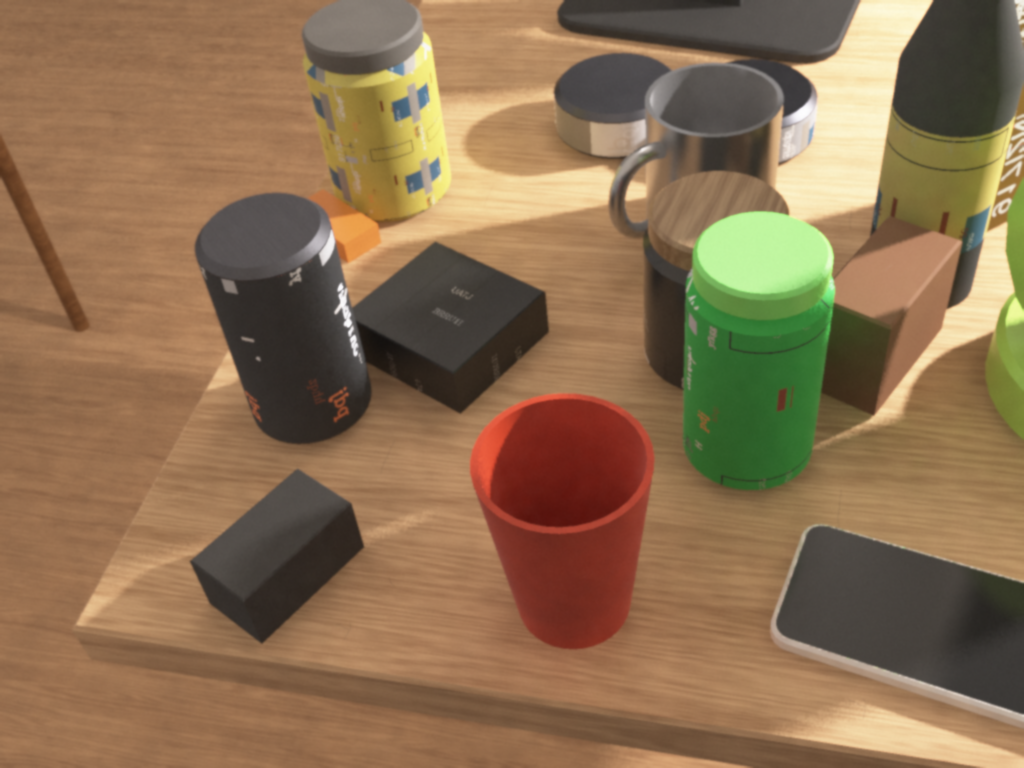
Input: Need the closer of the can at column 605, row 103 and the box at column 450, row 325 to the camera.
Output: The box
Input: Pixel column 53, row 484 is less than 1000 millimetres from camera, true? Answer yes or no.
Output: No
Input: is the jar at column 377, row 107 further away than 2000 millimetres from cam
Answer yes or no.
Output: No
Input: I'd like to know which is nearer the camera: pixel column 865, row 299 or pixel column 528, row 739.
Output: Pixel column 865, row 299
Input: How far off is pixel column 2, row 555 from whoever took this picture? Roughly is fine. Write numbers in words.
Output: One thousand seven hundred twenty-nine millimetres
